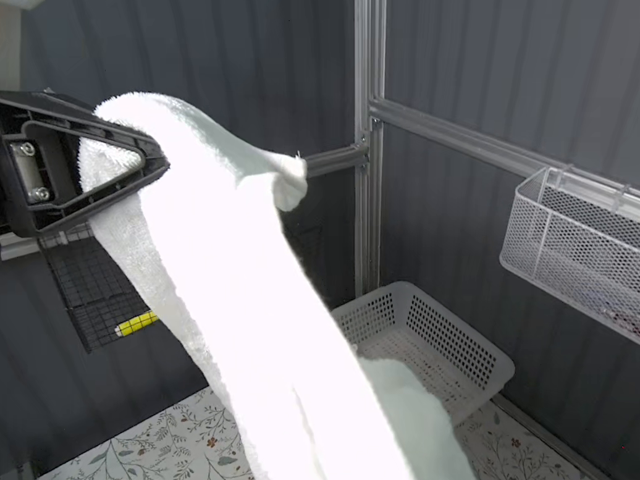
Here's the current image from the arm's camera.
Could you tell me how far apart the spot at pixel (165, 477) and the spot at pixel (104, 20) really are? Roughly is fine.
65 cm
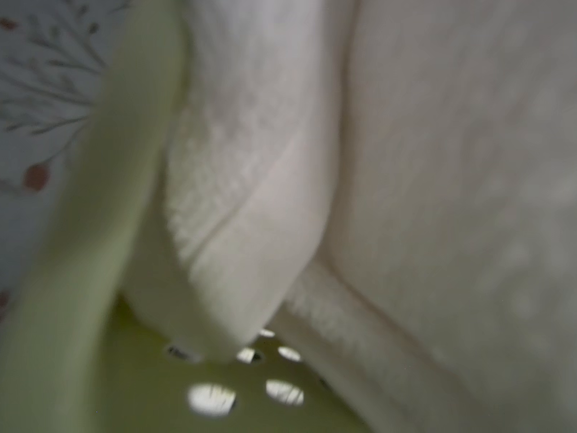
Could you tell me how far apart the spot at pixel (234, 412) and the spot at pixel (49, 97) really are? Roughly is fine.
11 cm
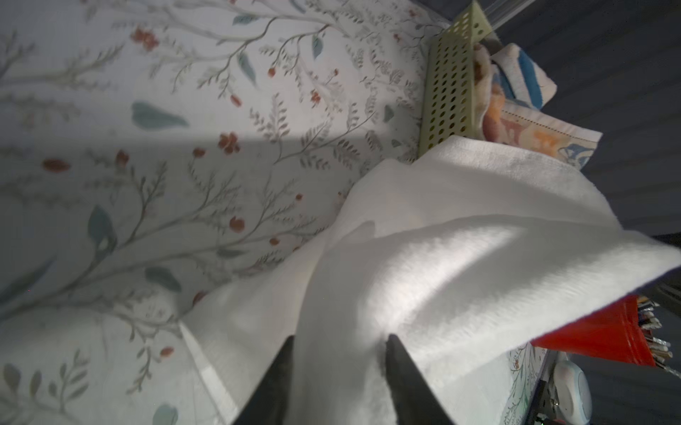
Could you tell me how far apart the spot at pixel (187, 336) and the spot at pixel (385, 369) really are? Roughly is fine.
13 cm
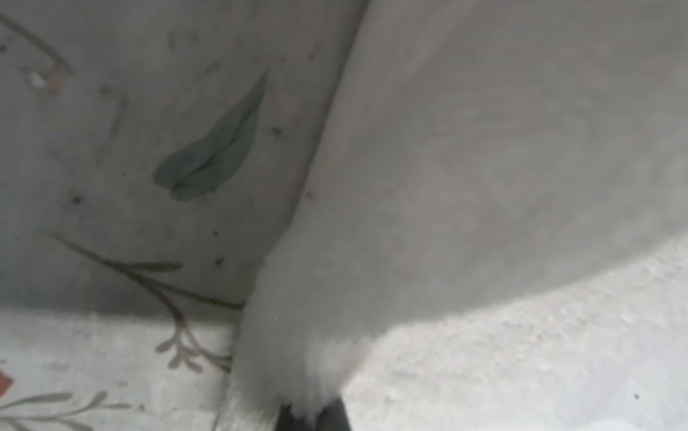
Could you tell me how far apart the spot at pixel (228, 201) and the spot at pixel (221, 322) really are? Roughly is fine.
3 cm
